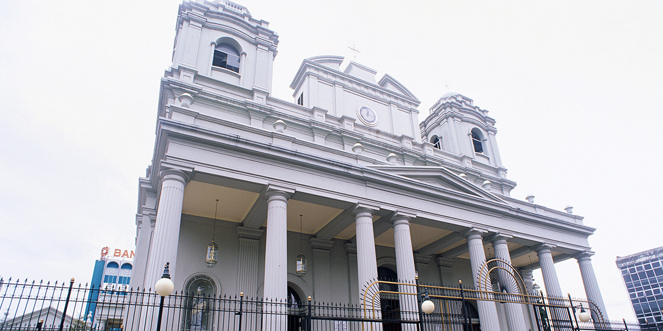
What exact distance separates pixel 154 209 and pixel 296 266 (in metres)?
6.16

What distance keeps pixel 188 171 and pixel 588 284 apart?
19.8 metres

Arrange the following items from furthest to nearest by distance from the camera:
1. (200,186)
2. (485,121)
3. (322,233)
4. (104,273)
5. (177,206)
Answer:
(104,273) > (485,121) > (322,233) > (200,186) > (177,206)

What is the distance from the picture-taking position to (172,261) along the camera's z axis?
11047 mm

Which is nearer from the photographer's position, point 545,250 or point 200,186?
point 200,186

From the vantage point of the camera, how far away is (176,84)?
1684cm

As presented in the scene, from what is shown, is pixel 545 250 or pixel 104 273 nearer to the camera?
pixel 545 250

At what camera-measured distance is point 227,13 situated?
2036 cm

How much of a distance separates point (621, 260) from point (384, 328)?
82339 millimetres

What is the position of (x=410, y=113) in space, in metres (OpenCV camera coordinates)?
(4.82, -3.18, 24.47)

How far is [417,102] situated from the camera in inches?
990

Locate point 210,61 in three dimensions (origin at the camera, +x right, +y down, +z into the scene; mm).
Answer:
(-5707, -4901, 18922)

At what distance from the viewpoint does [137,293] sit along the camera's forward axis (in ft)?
26.6

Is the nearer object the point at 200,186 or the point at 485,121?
the point at 200,186

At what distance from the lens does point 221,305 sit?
49.1 feet

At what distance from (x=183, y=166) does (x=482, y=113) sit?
22.1 meters

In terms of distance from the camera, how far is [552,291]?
60.6 feet

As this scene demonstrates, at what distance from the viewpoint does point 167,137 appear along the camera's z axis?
12.5 meters

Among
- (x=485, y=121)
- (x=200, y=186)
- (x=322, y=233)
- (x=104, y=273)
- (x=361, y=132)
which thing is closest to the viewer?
(x=200, y=186)

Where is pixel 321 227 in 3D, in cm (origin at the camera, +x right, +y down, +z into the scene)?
(-45, 274, 1770)

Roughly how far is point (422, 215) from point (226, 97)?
9.84m

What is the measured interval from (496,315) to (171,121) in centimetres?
1361

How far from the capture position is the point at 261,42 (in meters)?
20.6
